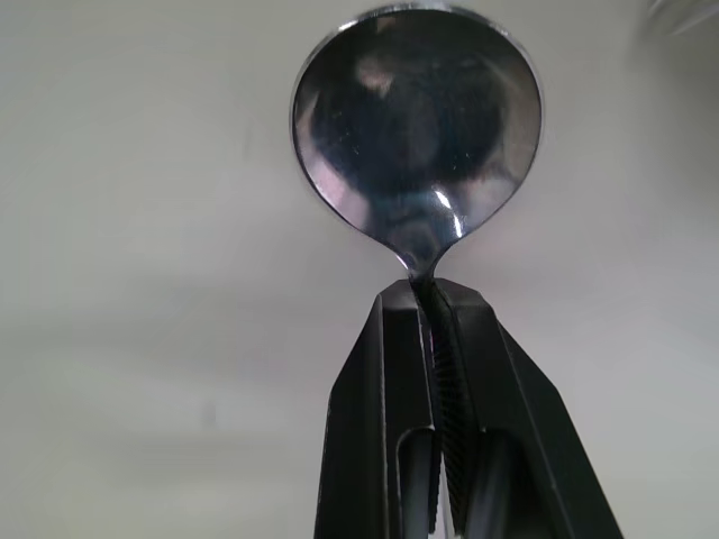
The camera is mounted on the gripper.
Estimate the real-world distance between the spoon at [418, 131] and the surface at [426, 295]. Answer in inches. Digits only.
1.3
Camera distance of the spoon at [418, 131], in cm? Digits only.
8.7
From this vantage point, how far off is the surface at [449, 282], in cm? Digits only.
8.4
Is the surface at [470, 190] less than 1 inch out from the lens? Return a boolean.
false
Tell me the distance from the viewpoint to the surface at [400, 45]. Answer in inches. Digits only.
3.2
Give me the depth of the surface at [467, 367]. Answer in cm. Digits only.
6.6
